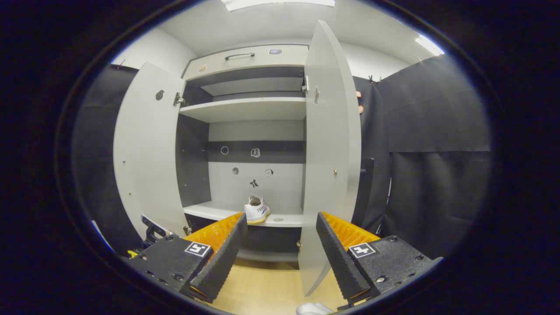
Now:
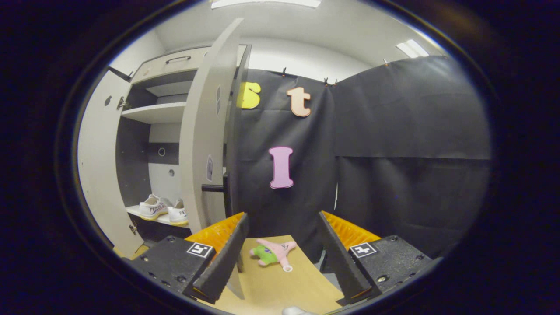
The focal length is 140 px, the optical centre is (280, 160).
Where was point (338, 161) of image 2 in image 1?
[392, 157]
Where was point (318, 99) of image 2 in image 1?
[368, 97]
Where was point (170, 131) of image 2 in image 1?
[231, 129]
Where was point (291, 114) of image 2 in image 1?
hidden
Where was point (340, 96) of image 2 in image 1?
[387, 93]
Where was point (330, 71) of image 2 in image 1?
[369, 68]
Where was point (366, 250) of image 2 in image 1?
on the gripper
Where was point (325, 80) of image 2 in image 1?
[370, 78]
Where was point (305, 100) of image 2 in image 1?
[358, 98]
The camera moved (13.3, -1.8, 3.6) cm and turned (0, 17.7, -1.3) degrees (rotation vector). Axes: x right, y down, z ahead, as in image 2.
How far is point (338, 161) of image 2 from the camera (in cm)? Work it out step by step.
Same point in image 1: (392, 157)
Lens distortion: too large to triangulate
Depth by eye ≈ 105.2 cm
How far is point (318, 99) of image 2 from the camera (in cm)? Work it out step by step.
Same point in image 1: (368, 97)
Lens distortion: too large to triangulate
Depth by eye ≈ 101.7 cm
